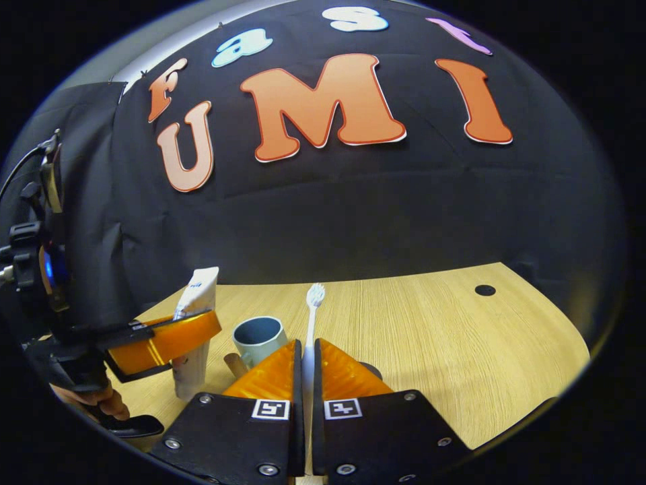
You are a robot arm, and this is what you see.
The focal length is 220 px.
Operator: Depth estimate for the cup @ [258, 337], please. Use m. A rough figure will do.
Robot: Approximately 0.27 m
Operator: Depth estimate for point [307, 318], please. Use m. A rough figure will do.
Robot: Approximately 0.41 m
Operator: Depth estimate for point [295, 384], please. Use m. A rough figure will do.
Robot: Approximately 0.09 m
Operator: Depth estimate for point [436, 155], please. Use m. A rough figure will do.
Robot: Approximately 0.40 m
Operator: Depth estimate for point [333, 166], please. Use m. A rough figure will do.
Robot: Approximately 0.46 m
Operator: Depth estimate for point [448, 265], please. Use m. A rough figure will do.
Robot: Approximately 0.50 m
